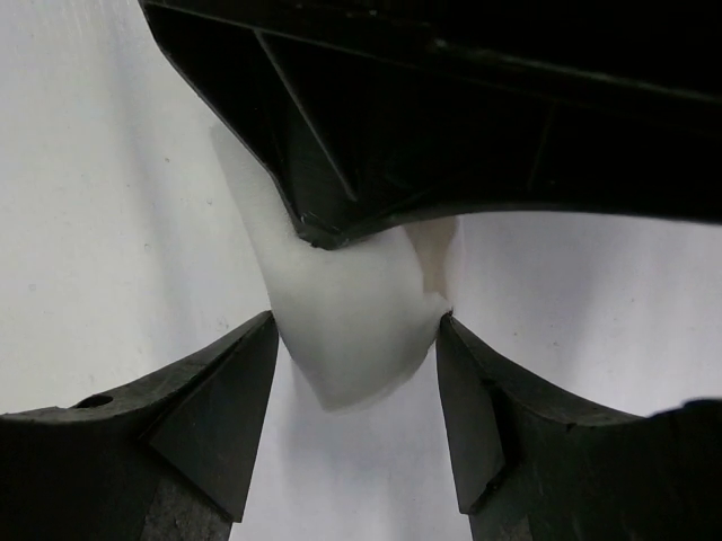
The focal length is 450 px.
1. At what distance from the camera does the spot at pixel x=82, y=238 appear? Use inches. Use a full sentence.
The range from the camera to the spot at pixel x=82, y=238 is 6.1 in.
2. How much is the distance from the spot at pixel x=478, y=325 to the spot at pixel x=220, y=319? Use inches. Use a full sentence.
distance from the spot at pixel x=478, y=325 to the spot at pixel x=220, y=319 is roughly 3.9 in
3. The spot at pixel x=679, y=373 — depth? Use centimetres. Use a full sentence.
Along the camera's viewing axis, the spot at pixel x=679, y=373 is 18.4 cm out.
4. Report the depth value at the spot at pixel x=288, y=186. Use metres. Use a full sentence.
From where the picture was taken, the spot at pixel x=288, y=186 is about 0.116 m away.
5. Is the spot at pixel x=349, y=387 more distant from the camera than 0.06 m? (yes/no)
Yes.
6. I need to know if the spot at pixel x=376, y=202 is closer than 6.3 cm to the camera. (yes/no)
No.
